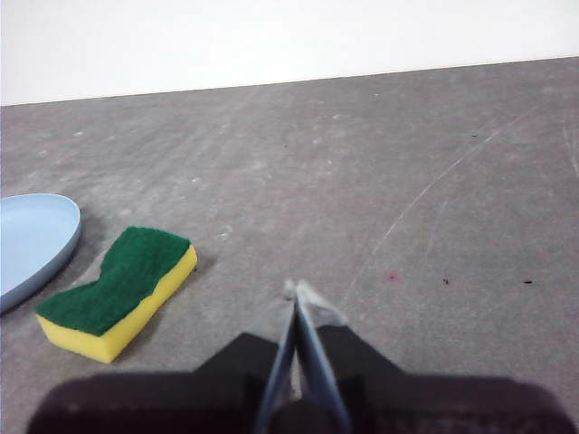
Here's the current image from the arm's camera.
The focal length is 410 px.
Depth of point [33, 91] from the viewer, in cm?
About 88.7cm.

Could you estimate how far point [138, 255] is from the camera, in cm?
About 30.5cm.

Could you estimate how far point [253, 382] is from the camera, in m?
About 0.066m.

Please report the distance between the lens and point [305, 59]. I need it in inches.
About 29.5in.

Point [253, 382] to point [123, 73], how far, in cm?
About 89.0cm.

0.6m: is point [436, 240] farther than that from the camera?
No.

